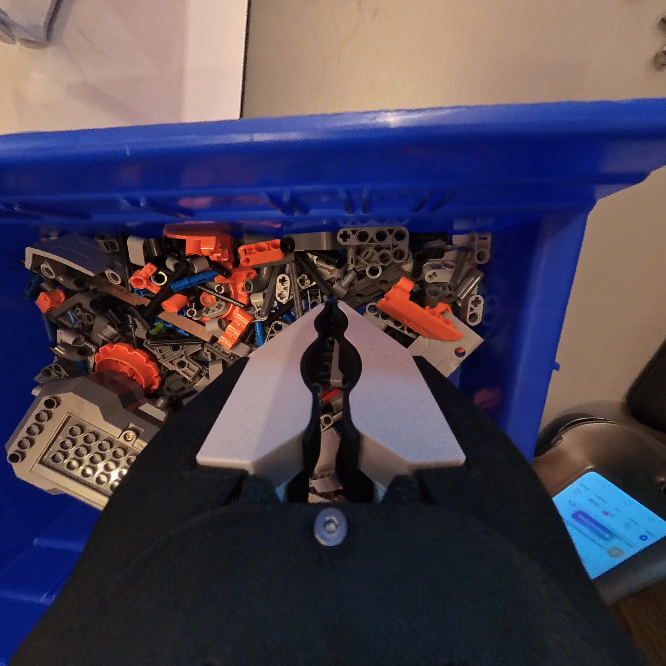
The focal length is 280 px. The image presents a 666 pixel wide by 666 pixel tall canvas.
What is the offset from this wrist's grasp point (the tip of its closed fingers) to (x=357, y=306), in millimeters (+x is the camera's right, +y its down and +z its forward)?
(13, 1, 3)

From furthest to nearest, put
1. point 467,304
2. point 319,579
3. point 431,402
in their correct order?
point 467,304
point 431,402
point 319,579

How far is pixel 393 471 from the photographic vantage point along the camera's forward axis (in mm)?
65

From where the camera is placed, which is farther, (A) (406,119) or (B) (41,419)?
(B) (41,419)

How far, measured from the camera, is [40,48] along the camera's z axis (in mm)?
145

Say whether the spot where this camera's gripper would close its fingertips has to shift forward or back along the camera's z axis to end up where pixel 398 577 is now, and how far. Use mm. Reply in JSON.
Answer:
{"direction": "back", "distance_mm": 108}

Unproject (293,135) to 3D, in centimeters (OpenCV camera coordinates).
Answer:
(-0.8, -3.9, 5.5)

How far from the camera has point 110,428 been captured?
0.481 ft

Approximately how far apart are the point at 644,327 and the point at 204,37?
0.881ft

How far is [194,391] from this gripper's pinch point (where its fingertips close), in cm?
11.3

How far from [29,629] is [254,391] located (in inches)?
7.66

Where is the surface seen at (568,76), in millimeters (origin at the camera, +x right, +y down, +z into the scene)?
(106, -115, 126)

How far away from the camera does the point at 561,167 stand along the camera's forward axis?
0.06 m

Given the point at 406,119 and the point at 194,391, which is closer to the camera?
the point at 406,119

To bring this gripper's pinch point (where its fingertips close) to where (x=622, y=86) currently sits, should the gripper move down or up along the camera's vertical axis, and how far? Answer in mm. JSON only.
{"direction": "up", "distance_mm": 94}

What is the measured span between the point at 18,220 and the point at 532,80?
0.769 feet

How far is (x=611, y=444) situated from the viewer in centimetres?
15.2

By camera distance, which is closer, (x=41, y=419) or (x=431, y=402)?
(x=431, y=402)

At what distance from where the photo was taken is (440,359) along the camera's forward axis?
0.14 metres

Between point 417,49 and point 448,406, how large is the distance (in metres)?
0.16

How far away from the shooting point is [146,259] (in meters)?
0.14

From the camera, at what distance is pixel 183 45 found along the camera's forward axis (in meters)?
0.14

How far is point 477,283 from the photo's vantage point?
136 mm

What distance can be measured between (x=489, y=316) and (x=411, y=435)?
3.71 inches

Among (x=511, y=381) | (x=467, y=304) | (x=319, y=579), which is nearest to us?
(x=319, y=579)

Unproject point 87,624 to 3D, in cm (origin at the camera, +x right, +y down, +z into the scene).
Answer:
(-3.4, 4.1, 3.9)

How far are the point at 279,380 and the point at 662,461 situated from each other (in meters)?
0.21
